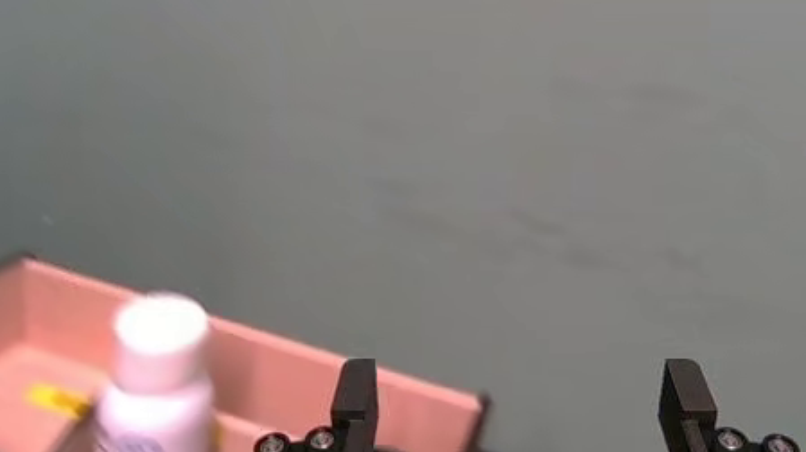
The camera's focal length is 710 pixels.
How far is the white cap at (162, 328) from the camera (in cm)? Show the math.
Actual span ≈ 4.0 cm
Opposite edges: (162, 293), (162, 391)
Apparent span = 391 − 293 = 98 px
Depth = focal length × actual span ÷ apparent span = 710 × 4.0 ÷ 98 = 29.0 cm
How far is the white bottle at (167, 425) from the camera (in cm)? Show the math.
Actual span ≈ 4.3 cm
Opposite edges: (98, 422), (211, 428)
Apparent span = √((211 − 98)² + (428 − 422)²) = 113 px
Depth = focal length × actual span ÷ apparent span = 710 × 4.3 ÷ 113 = 27.0 cm
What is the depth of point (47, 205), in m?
0.57
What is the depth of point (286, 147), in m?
0.51
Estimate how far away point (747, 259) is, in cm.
45.6
